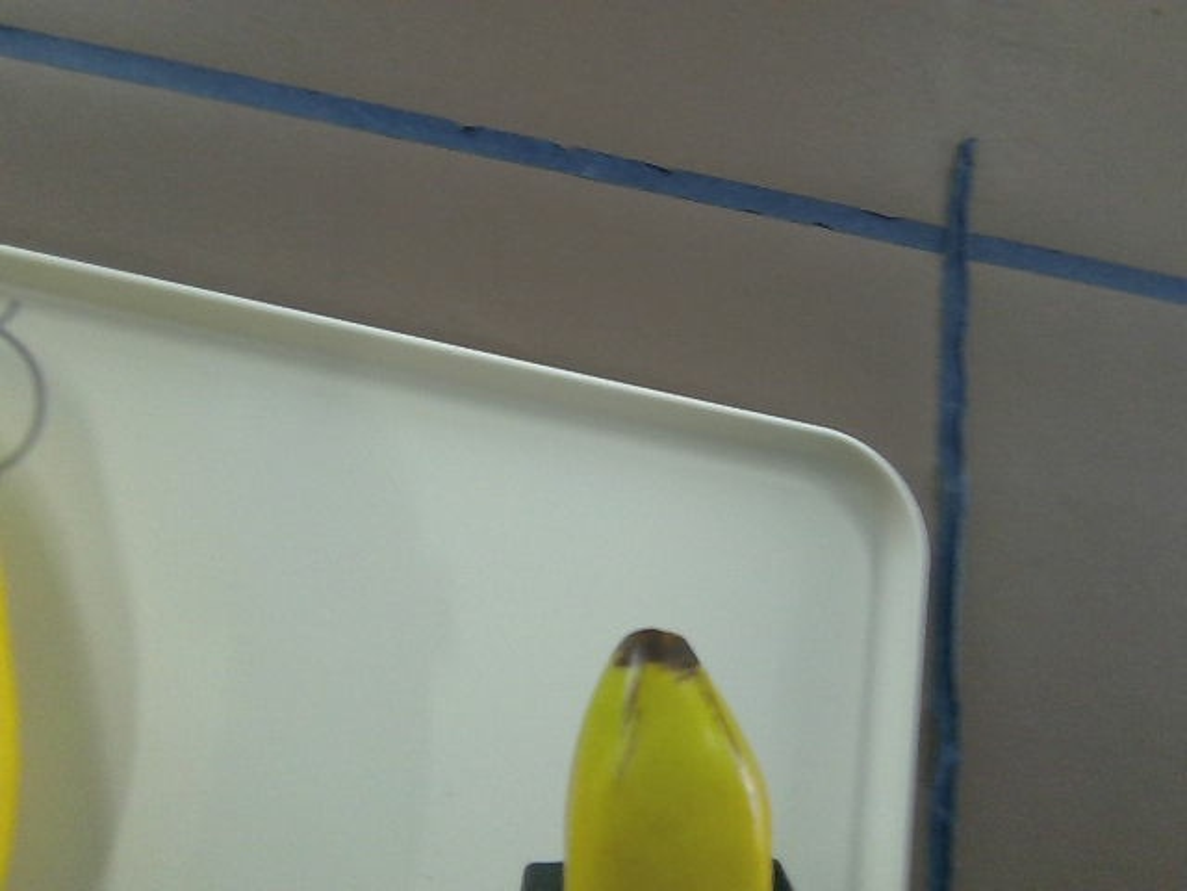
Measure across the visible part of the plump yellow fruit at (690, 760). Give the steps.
Actual size ≈ 2.9 cm
Edges: (575, 760), (755, 760)
Size in the image = 755 - 575 = 180 px
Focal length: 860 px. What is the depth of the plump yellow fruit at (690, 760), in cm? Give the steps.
Depth = focal length × actual size / size in the image = 860 × 2.9 / 180 = 13.9 cm
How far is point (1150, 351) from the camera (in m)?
0.264
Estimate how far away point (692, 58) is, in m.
0.274
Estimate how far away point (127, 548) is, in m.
0.229
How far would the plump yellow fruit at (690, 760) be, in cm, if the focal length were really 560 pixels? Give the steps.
Depth = focal length × actual size / size in the image = 560 × 2.9 / 180 = 9.0 cm
